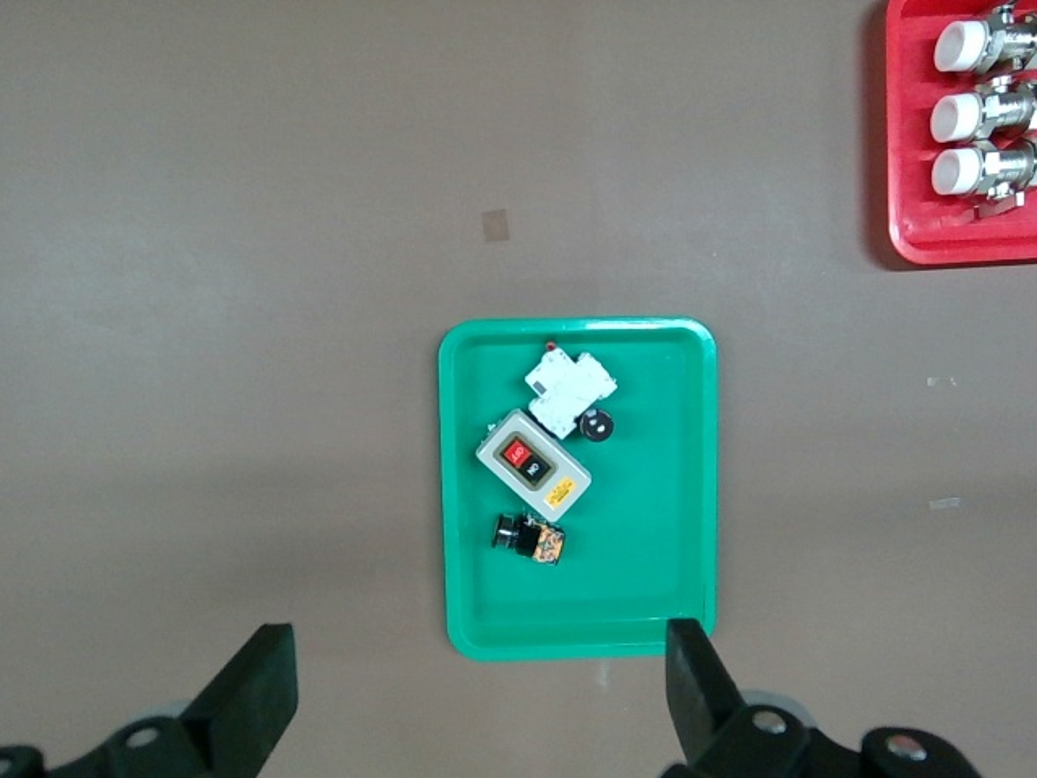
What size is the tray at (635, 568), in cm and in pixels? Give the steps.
Real size ≈ 32.7 cm
Edges: (577, 320), (581, 657)
Size in pixels = √((581 − 577)² + (657 − 320)²) = 337 px
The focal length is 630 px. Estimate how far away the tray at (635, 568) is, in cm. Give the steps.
Depth = focal length × real size ÷ size in pixels = 630 × 32.7 ÷ 337 = 61.1 cm
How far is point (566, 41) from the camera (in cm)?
59.2
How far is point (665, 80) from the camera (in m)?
0.598
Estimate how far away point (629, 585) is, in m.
0.634
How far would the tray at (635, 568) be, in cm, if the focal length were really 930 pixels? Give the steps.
Depth = focal length × real size ÷ size in pixels = 930 × 32.7 ÷ 337 = 90.2 cm
